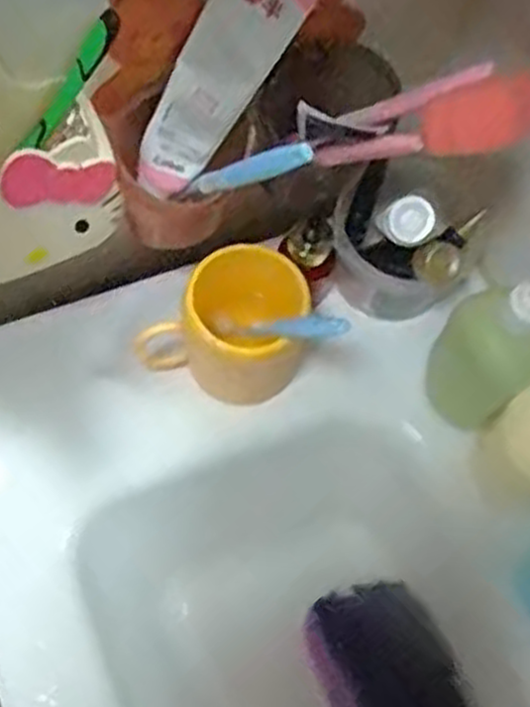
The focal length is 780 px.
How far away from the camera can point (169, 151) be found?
1.748 feet

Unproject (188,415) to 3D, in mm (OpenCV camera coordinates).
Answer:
(-60, 50, 612)

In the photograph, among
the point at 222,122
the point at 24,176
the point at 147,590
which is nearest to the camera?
the point at 24,176

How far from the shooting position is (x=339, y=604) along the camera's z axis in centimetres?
59.6

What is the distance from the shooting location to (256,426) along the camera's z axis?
2.039 feet

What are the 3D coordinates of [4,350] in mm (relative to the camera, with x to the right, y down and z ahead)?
(-206, -2, 609)

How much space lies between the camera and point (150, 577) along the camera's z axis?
1.928ft

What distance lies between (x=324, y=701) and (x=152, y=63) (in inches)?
18.04

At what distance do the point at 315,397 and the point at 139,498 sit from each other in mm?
163

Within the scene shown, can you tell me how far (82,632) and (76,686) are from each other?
4.0cm

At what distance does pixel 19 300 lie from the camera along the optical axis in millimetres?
609

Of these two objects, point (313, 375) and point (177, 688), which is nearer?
point (177, 688)

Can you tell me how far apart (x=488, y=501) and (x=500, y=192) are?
228 millimetres

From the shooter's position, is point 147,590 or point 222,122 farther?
point 147,590

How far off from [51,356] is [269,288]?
185 millimetres

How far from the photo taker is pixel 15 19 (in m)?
0.44

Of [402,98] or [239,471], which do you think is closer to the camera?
[402,98]

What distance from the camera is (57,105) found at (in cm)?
47.3

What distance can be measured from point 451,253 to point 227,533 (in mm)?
273

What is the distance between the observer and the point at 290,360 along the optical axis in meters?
0.63

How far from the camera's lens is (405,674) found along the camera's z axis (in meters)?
0.57

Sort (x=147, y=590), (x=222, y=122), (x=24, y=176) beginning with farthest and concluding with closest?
(x=147, y=590) → (x=222, y=122) → (x=24, y=176)

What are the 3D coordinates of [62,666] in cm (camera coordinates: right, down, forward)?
(-14.9, 23.1, 54.4)
